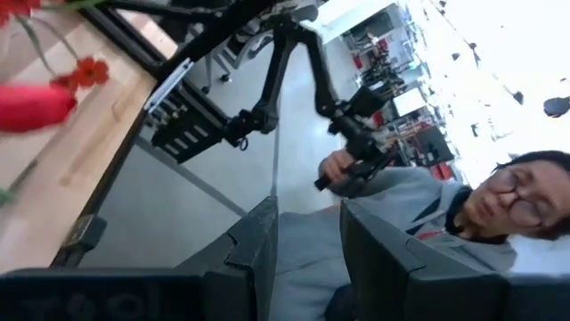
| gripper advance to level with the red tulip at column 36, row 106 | 8.2 centimeters |
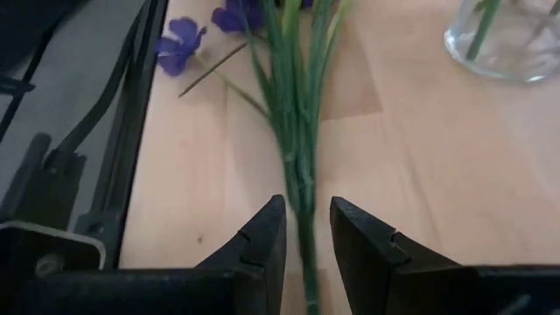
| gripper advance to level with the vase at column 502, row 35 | 6.6 centimeters |
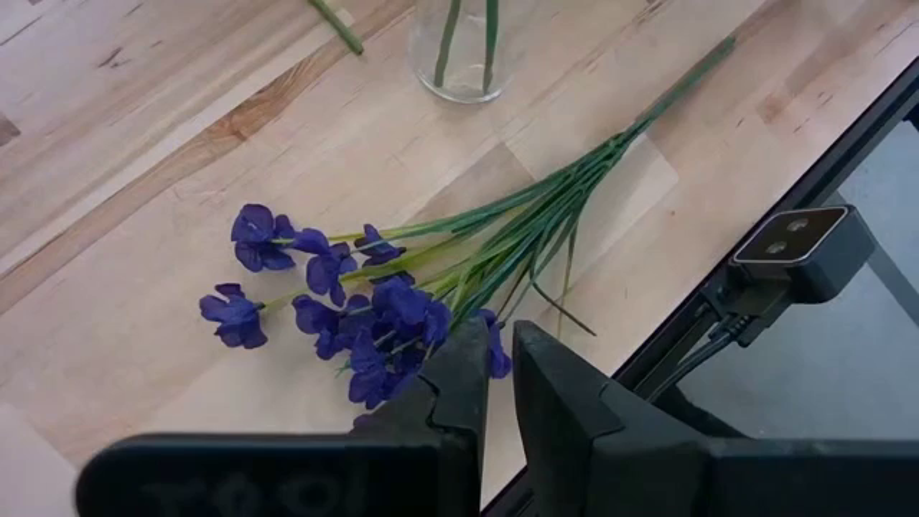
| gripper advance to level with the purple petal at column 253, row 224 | 10.5 centimeters |
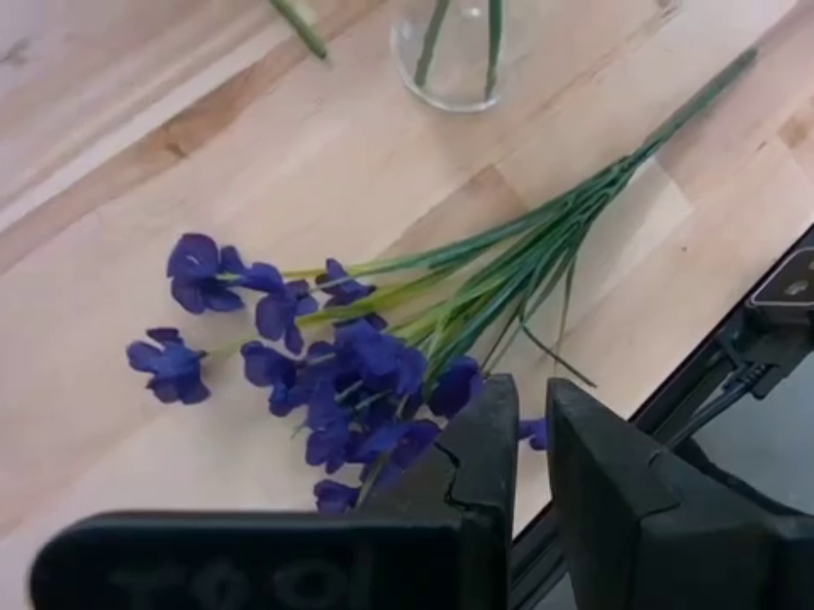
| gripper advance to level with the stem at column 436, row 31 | 17.9 centimeters |
